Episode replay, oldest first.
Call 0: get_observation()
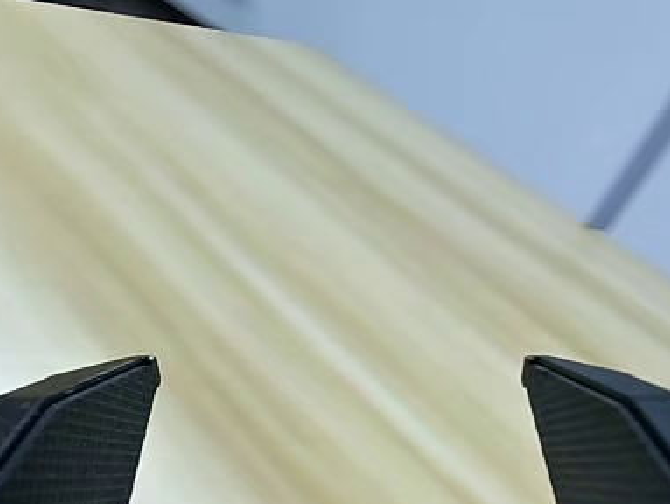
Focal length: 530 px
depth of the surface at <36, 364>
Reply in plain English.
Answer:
The surface at <36, 364> sits about 0.260 m away.
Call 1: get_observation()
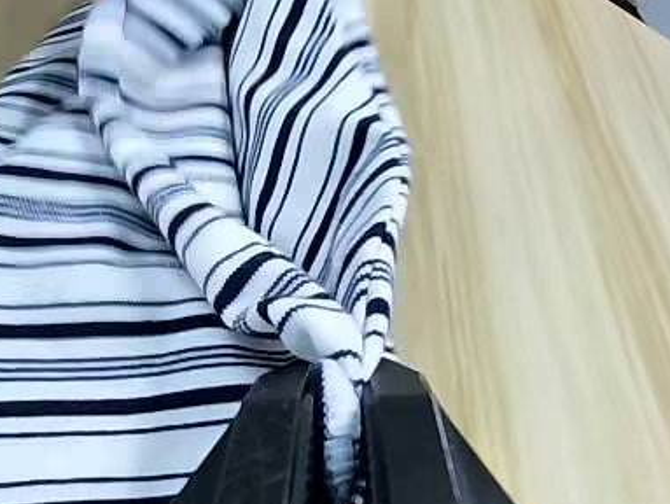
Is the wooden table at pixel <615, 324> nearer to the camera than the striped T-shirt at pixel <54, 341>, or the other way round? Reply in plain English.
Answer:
The striped T-shirt is nearer the lens.
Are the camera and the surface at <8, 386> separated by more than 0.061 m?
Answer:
yes
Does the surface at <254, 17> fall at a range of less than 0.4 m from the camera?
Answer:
yes
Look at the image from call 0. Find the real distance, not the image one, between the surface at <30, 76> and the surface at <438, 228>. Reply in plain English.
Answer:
That's roughly 0.404 m.
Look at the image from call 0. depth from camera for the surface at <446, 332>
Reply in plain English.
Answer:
That's 0.403 m.
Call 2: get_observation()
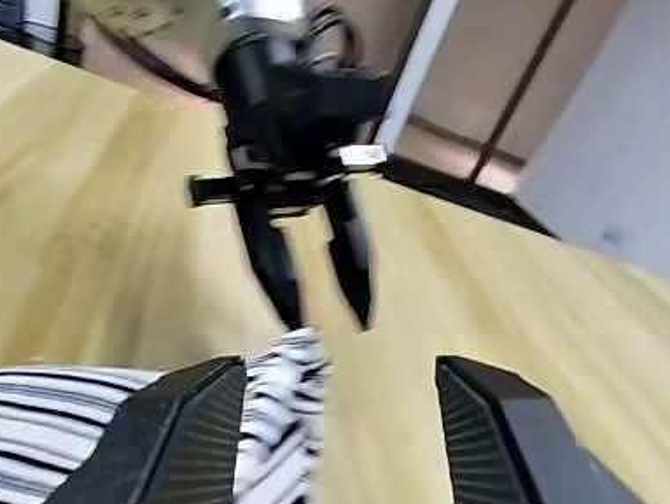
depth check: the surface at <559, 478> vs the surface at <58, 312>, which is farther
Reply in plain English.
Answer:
That's the surface at <58, 312>.
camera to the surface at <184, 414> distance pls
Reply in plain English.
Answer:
It's 0.070 m away.
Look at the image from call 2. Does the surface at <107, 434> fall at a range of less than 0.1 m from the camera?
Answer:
yes
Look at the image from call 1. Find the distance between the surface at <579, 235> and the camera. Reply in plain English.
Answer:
The depth is 0.320 m.
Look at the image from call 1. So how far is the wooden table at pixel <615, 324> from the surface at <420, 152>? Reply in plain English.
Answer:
About 0.139 m, straight-line.
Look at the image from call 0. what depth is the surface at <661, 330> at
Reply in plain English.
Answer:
Maybe 0.554 m.
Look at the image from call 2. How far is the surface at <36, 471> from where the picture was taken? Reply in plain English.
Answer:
I'd say 0.175 m.
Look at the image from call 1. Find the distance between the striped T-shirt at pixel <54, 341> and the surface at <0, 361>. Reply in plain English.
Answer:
I'd say 0.012 m.
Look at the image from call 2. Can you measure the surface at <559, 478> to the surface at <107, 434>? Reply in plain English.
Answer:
approx 0.056 m
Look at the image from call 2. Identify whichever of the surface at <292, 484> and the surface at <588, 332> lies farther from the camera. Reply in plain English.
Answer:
It's the surface at <588, 332>.
